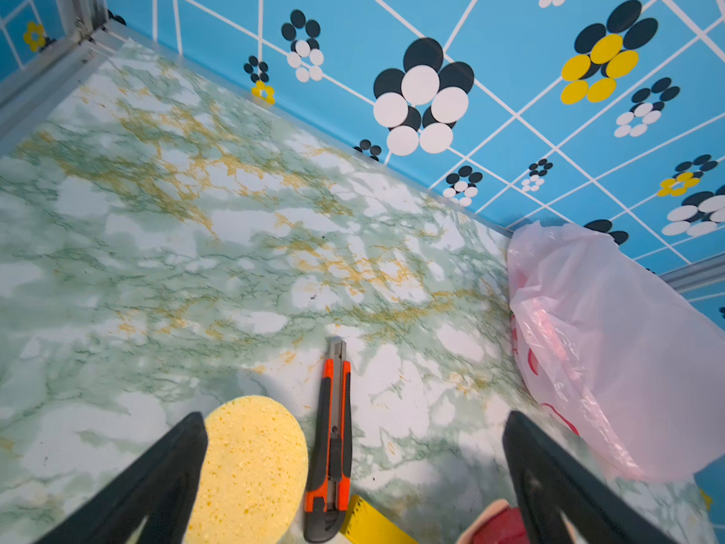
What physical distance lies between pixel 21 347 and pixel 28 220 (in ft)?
0.351

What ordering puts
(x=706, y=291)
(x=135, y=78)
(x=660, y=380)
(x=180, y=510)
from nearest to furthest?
(x=180, y=510) → (x=135, y=78) → (x=660, y=380) → (x=706, y=291)

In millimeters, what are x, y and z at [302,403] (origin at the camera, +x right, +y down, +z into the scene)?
(-61, 124, 316)

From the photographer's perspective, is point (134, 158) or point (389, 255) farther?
point (389, 255)

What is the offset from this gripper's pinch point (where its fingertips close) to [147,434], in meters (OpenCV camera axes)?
(-0.171, 0.077, 0.153)

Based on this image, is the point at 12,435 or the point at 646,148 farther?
the point at 646,148

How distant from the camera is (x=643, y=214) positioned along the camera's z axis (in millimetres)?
611

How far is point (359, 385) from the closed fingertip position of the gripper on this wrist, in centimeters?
26.7

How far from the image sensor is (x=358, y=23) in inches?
15.11

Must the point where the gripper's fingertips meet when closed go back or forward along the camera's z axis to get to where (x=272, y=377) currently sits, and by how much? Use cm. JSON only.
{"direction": "forward", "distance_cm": 21.5}

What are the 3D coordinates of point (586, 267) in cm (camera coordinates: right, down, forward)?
(36.9, -0.8, 51.5)

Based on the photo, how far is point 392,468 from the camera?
0.337 m

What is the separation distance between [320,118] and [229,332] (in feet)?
1.180

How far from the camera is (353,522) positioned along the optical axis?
0.942 ft

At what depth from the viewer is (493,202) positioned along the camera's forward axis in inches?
24.37

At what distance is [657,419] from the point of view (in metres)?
0.395

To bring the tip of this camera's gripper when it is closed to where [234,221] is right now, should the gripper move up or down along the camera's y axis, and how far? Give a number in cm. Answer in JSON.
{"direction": "up", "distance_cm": 10.2}

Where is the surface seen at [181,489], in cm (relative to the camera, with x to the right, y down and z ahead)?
(-5.0, 5.5, 8.5)

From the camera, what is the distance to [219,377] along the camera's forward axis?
28.9 centimetres

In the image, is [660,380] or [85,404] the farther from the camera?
[660,380]

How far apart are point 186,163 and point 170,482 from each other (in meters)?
0.359

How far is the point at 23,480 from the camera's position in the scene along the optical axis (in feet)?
0.689

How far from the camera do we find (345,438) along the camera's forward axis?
1.014 feet

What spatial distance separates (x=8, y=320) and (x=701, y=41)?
30.46 inches

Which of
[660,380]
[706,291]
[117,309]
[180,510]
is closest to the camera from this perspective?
[180,510]

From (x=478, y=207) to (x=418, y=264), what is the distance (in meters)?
0.246

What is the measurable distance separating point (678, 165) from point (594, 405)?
426 mm
